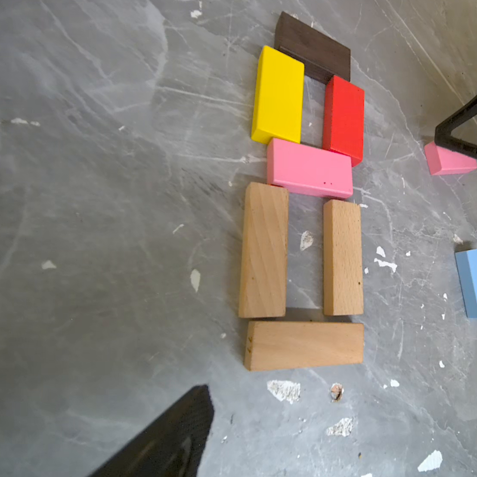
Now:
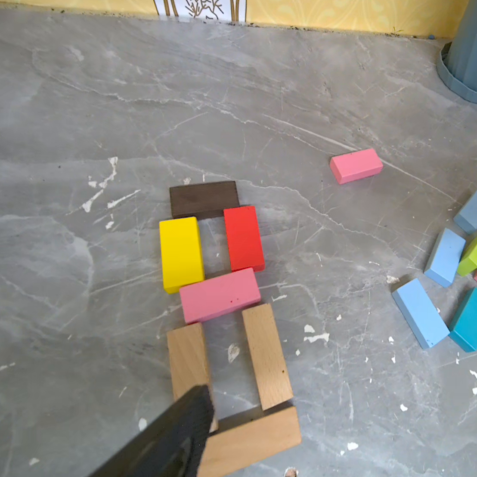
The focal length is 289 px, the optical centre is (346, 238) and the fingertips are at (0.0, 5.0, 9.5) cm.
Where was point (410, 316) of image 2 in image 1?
[470, 282]
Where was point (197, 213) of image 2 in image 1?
[306, 62]
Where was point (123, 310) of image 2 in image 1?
[195, 130]
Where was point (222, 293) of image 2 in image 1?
[317, 169]
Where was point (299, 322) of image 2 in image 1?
[374, 240]
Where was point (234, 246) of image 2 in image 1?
[337, 123]
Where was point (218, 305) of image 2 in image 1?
[309, 180]
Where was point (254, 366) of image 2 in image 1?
[333, 265]
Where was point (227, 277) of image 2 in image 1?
[325, 153]
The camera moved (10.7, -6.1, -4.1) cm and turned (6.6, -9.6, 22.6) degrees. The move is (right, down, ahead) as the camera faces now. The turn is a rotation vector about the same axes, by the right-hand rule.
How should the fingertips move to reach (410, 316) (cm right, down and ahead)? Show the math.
In image 1: (470, 282)
Lens distortion: small
Corrected for the turn = (470, 282) rotated by (-6.6, 9.6, -22.6) degrees = (549, 254)
Disparity in x = 549 - 410 = 139 px
Pixels from centre = 549 - 346 = 203 px
Depth = (focal length · move right - pixels from centre · move ahead) / disparity = (289 · 10.7 - 203 · (-4.1)) / 139 = (3092.3 - (-832.3)) / 139 = 3924.6 / 139 = 28.2 cm
Right of the camera ≈ 6.2 cm
Down from the camera ≈ 7.2 cm
From the fingertips = (right, down, depth) - fingertips = (6.2, 7.2, 28.2) - (0.0, 5.0, 9.5) = (6.2, 2.2, 18.7) cm
Between the fingers? no
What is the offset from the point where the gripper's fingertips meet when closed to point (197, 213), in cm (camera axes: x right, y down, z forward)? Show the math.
In image 1: (306, 62)
Lens distortion: small
Corrected for the turn = (306, 62) rotated by (-6.6, 9.6, -22.6) degrees = (301, 125)
Disparity in x = 301 - 197 = 104 px
Pixels from centre = 301 - 346 = -45 px
Depth = (focal length · move right - pixels from centre · move ahead) / disparity = (289 · 10.7 - (-45) · (-4.1)) / 104 = (3092.3 - 184.5) / 104 = 2907.8 / 104 = 28.0 cm
Right of the camera = (x - centre x) · depth / focal length = (197 - 346) · 28.0 / 289 = -14.4 cm
Down from the camera = (y - centre y) · depth / focal length = (213 - 238) · 28.0 / 289 = -2.4 cm
From the fingertips = (right, down, depth) - fingertips = (-14.4, -2.4, 28.0) - (0.0, 5.0, 9.5) = (-14.4, -7.4, 18.5) cm
Between the fingers? no
